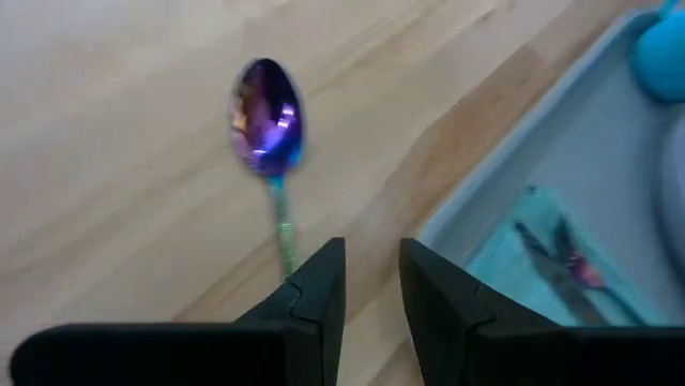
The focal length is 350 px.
How far ahead of the fingertips, along the gripper's axis, is the blue cup seen at (659, 47) (mm)? Answer in JSON. Answer: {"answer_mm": 254}
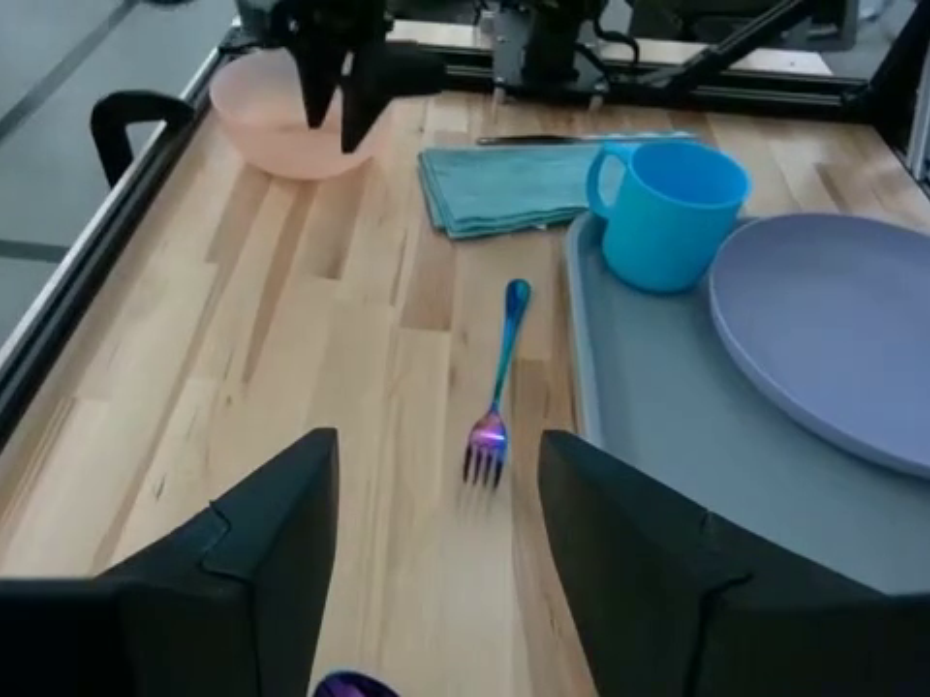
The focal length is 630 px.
How far ahead of the fingertips, along the gripper's axis, is the blue cup seen at (665, 202) (mm)? Answer in JSON. Answer: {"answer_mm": 346}
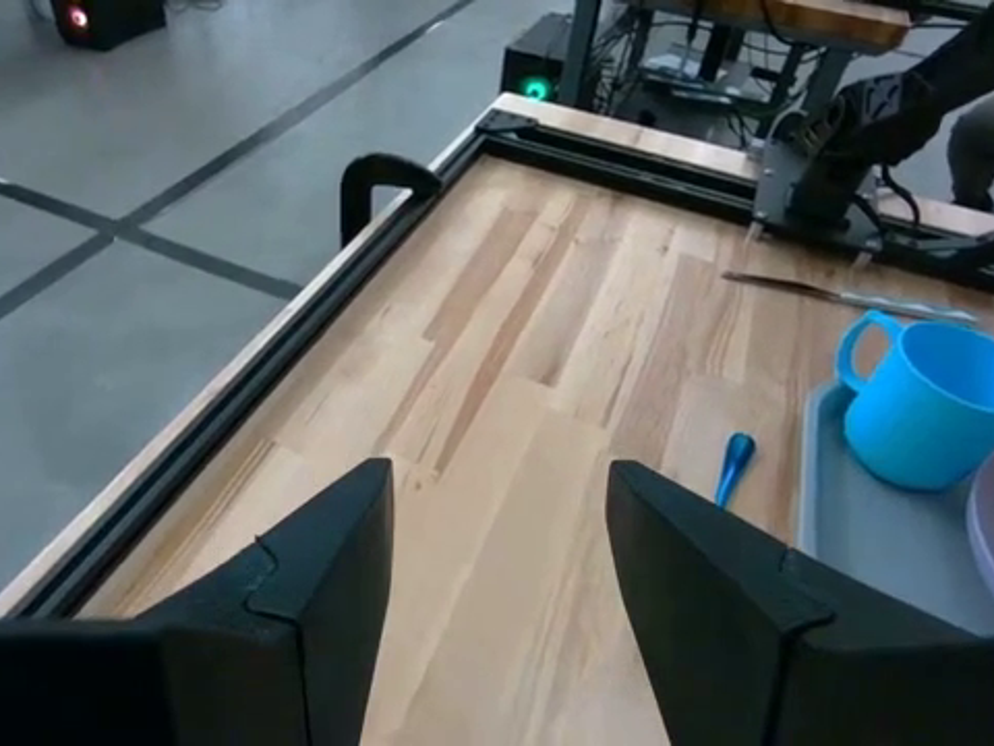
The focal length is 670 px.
How far ahead of the fingertips, along the gripper's axis, is the blue cup seen at (949, 396) (mm)? Answer in JSON. Answer: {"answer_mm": 281}
